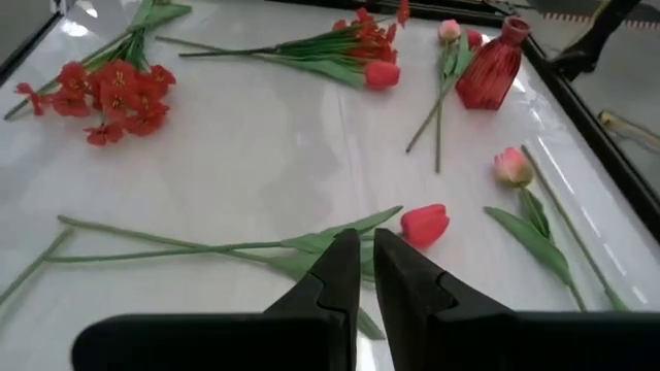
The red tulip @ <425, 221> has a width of 0.045 m.
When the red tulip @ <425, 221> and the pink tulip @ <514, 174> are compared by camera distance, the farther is the pink tulip.
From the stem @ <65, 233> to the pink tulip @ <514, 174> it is 0.438 m.
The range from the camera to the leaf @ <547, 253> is 0.322 m.
